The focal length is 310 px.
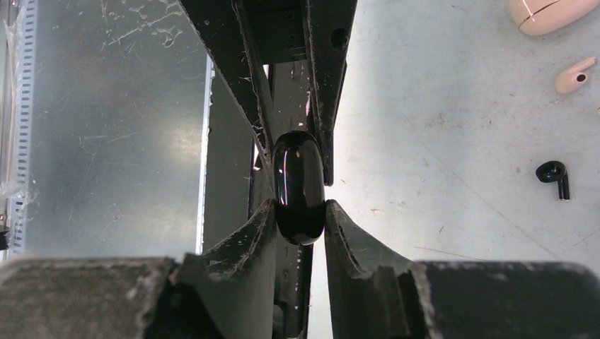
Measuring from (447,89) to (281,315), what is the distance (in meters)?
0.265

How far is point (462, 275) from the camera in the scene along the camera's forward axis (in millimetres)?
33

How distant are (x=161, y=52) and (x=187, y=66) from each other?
0.047 m

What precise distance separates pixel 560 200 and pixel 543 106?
7.3cm

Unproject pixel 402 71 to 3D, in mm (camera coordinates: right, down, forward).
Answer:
(90, -89, 273)

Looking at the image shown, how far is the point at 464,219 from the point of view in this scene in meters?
0.253

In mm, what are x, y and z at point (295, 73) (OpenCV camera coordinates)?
(-7, -98, 310)

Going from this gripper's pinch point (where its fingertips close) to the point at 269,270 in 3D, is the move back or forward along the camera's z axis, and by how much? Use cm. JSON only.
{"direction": "back", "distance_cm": 4.5}

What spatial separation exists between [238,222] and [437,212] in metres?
0.197

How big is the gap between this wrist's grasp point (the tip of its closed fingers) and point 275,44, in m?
0.086

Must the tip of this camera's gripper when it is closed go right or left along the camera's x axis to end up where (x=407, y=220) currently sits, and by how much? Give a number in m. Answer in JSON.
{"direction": "right", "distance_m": 0.093}

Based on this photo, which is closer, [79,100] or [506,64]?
[506,64]

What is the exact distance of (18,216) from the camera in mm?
477

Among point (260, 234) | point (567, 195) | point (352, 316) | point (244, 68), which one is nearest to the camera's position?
point (352, 316)

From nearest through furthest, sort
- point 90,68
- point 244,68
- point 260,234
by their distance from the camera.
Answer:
1. point 260,234
2. point 244,68
3. point 90,68

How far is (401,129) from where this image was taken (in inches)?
10.76

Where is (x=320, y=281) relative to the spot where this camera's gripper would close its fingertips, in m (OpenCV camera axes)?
(0.019, 0.092, 0.149)

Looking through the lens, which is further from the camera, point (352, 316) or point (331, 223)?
point (331, 223)

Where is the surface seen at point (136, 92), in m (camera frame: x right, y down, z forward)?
(-0.214, -0.099, 0.389)

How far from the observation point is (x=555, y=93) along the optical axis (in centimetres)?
23.2

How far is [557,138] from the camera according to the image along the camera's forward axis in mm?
231

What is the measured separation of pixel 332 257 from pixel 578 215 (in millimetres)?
229

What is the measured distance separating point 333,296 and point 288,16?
0.121 meters

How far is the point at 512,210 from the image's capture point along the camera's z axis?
0.240 meters

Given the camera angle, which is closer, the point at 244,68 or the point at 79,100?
the point at 244,68

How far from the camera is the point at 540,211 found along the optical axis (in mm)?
234

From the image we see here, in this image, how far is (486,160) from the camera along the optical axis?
0.248 meters
